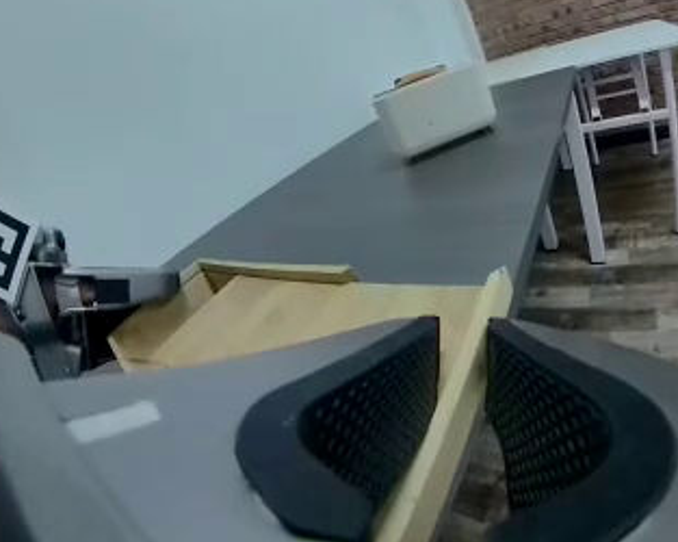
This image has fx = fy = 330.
Please estimate how far the point at (248, 198) lies from the point at (183, 102). (in centimeters)

The point at (248, 198) and the point at (183, 102) sit about 28.9 cm from each other.

depth of the point at (209, 63)
(in centimeters)

The point at (209, 63) is at a depth of 79.0 cm.

What's the distance from my viewpoint to the point at (248, 198) in centimeters?

The point at (248, 198) has a depth from the camera of 90.5 cm.

how far past the point at (438, 300) is the point at (644, 306), depth-wise
(in centimeters)

How much farther the point at (644, 306) is than the point at (438, 300) from the camera: 58.5 cm.

Now find how far the point at (438, 300) is from the point at (616, 202). (in centimeters)

The actual distance between the point at (616, 202) and the point at (438, 300) is close to 151.0 cm.

Now find how far the point at (209, 63) is from the point at (644, 306). (in centimeters)

The estimated distance from the point at (209, 63) to the point at (644, 306) is 144.2 cm.

What is the distance between the camera and the point at (616, 202) in centimeters?

From the lens, the point at (616, 202) is about 108.0 cm away.

